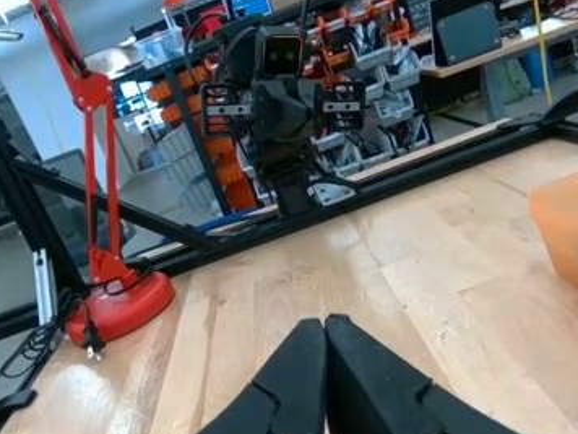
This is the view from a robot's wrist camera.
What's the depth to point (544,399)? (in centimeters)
It's about 31.4 cm away.
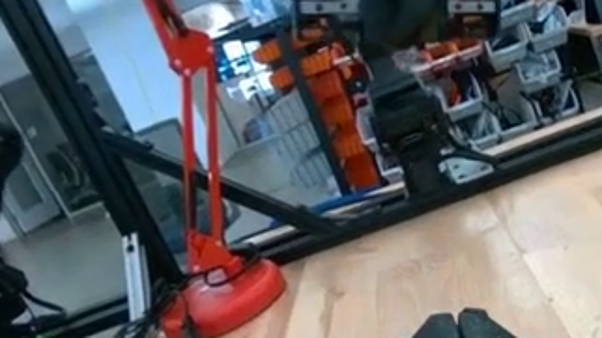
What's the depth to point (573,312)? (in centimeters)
It's about 40.6 cm away.
